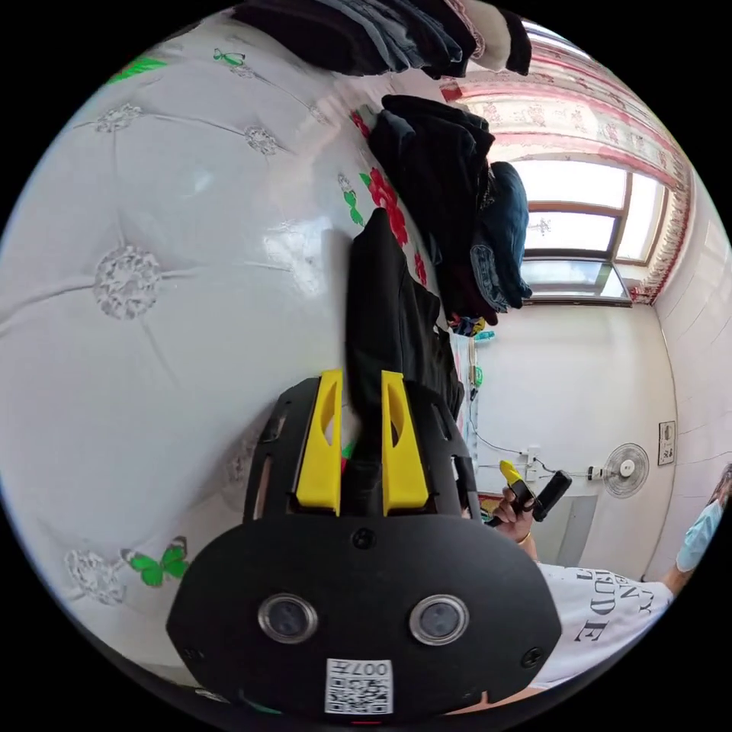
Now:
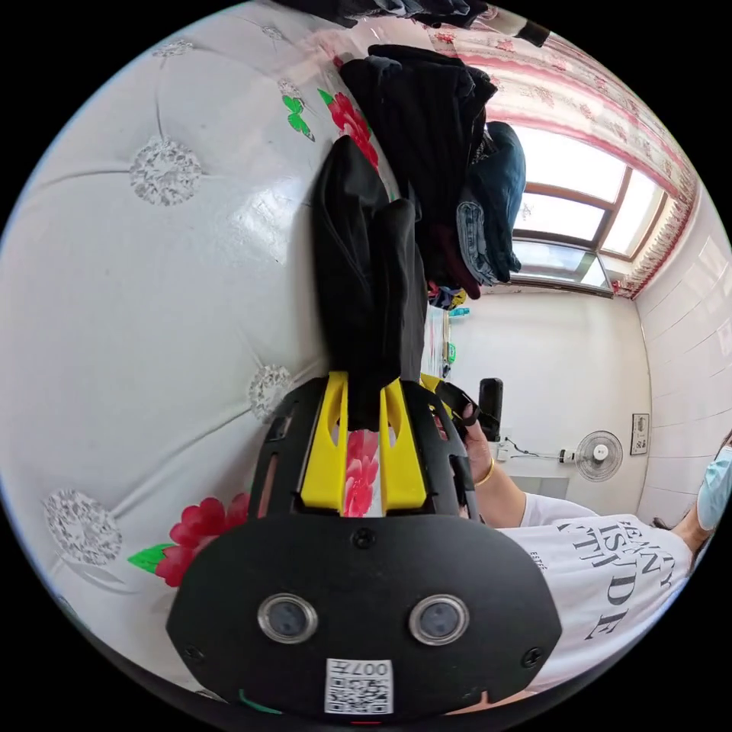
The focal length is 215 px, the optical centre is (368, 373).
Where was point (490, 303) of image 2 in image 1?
[515, 324]
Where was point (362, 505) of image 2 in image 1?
hidden
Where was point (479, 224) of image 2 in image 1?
[490, 262]
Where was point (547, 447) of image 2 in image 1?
[575, 465]
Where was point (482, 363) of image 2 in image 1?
[510, 384]
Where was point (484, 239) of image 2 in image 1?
[496, 274]
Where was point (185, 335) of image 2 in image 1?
[321, 363]
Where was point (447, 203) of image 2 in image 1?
[462, 247]
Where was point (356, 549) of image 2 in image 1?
on the gripper
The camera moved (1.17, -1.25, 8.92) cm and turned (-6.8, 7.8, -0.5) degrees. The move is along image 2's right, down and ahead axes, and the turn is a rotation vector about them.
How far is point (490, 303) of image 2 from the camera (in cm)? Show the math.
Match in image 1: (515, 324)
Lens distortion: too large to triangulate
Depth ≈ 183.9 cm
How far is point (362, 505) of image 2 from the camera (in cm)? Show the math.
Match in image 1: hidden, so can't triangulate
Depth ≈ 22.4 cm
